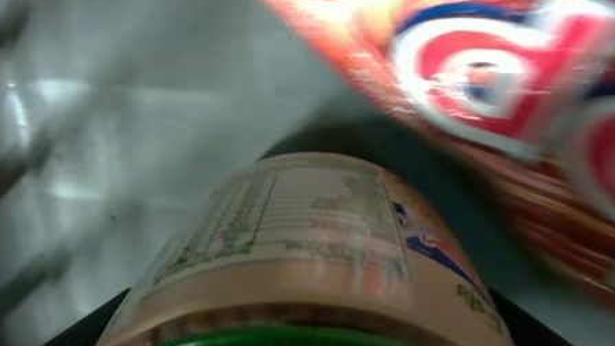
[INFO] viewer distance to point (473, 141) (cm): 8.6
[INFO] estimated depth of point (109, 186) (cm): 12.2
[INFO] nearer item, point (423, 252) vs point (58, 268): point (423, 252)
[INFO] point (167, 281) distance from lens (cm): 6.8
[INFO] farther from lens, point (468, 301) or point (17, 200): point (17, 200)
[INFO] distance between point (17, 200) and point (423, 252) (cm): 11.4
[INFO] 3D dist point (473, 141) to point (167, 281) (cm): 6.1
